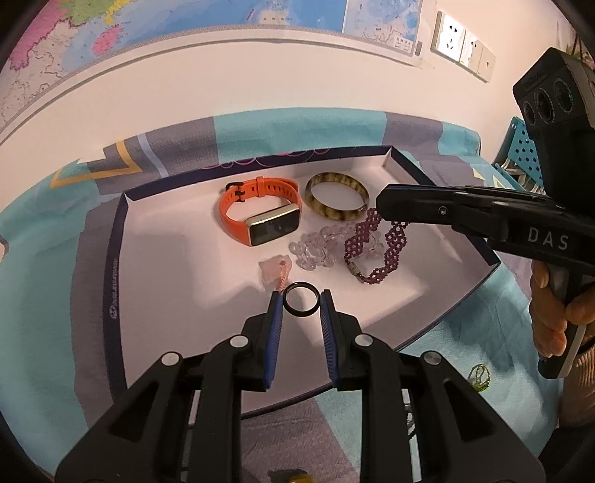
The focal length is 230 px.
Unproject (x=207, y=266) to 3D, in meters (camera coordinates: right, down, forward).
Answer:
(-0.066, 0.019, 0.154)

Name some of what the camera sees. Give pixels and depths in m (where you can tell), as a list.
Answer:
- navy-rimmed tray [119,242]: 0.136 m
- small black ring [300,299]
- pink pendant [275,269]: 0.157 m
- orange smart band [260,210]
- purple beaded bracelet [372,242]
- clear bead bracelet [316,249]

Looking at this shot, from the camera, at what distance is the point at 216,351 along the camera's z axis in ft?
0.23

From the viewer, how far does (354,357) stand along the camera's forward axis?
0.239 feet

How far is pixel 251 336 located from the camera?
0.276 ft

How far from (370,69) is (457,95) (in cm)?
25.1

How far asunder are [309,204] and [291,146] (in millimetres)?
119

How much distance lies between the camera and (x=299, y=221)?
0.624ft

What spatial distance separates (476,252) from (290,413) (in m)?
0.21

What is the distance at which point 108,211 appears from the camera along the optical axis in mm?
170

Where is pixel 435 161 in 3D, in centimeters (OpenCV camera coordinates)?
(21.5, -12.5, 30.0)

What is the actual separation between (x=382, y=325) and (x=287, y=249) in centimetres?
8.8

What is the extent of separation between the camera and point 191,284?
0.471ft

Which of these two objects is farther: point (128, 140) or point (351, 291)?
point (128, 140)

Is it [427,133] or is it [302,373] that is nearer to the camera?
[302,373]

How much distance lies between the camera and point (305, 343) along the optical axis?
0.423 ft

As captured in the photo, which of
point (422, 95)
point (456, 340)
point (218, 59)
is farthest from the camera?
point (422, 95)

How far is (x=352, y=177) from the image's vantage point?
23.9cm
